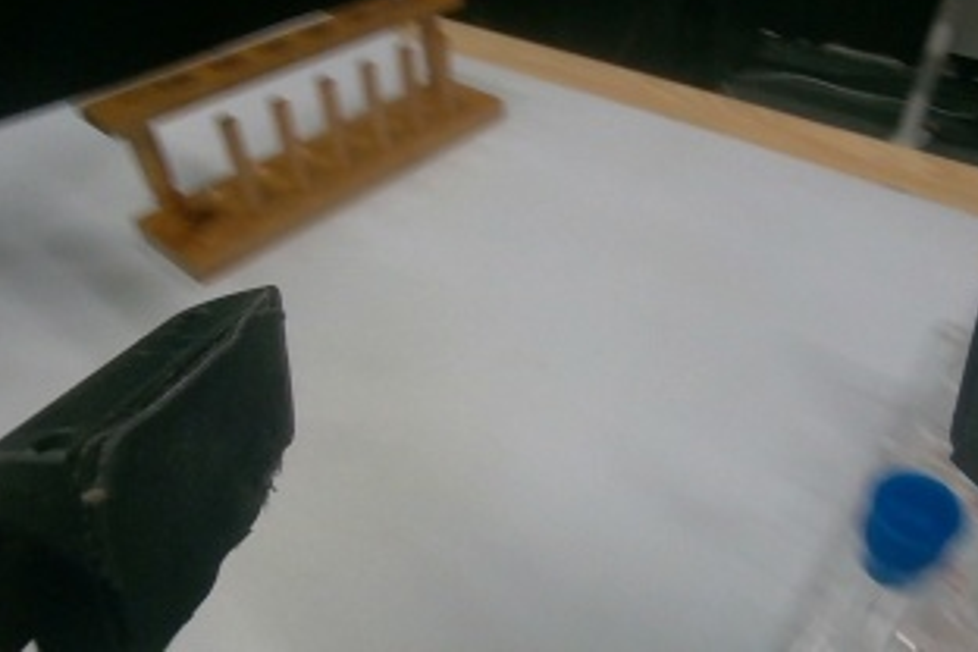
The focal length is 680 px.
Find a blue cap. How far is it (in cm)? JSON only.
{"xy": [913, 518], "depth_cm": 12.1}
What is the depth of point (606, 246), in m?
0.377
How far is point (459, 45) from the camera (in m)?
0.657
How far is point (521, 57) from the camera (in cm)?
63.4
